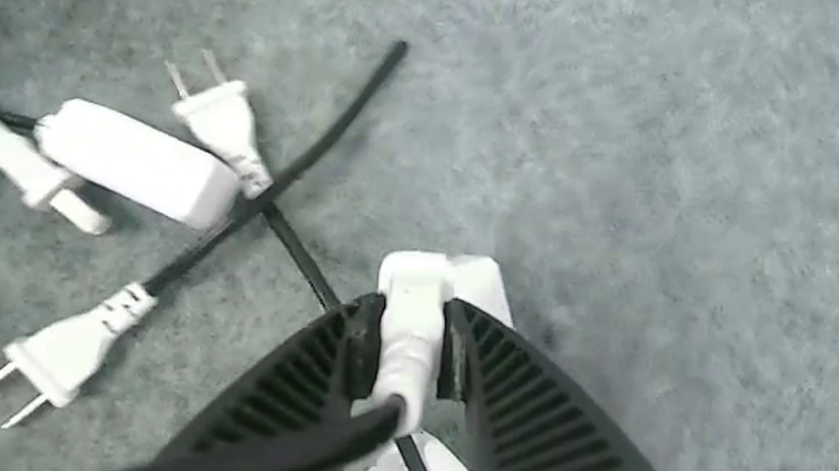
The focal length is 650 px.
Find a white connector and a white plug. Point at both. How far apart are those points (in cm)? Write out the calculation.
White connector: at (64, 354), depth ≈ 19.3 cm
White plug: at (216, 115), depth ≈ 20.8 cm
Difference across the image ≈ 8.2 cm
Depth difference = 20.8 - 19.3 = 1.5 cm
Distance = √(difference across the image² + depth difference²) = √(8.2² + 1.5²) = 8.3 cm
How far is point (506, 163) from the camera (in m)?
0.251
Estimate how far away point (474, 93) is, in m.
0.249
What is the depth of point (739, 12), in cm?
28.9
